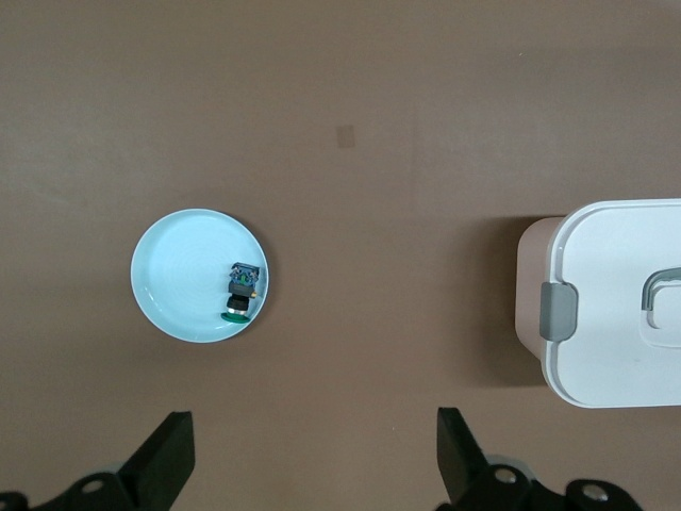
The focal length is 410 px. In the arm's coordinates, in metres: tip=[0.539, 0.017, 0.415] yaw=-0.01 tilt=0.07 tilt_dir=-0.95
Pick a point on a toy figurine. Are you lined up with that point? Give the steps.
Toy figurine: pixel (245, 276)
Going straight down, the gripper lands at: (323, 261)
Error right in the image ≈ -0.105 m
Error up in the image ≈ -0.013 m
Image right, in the arm's axes = (cos(yaw), sin(yaw)) = (cos(-0.01), sin(-0.01)) = (1.000, -0.010)
Image up, in the arm's axes = (-sin(yaw), cos(yaw)) = (0.010, 1.000)
Move = error right · image right + error up · image up = -0.105 · (1.000, -0.010) + (-0.013) · (0.010, 1.000) = (-0.105, -0.012) m
Goal = tip + move = (0.539, 0.017) + (-0.105, -0.012) = (0.434, 0.005) m
Length of the move = √((-0.105)² + (-0.012)²) = 0.106 m
Lined up (within 0.02 m)? 0.106 ≥ 0.02, so no
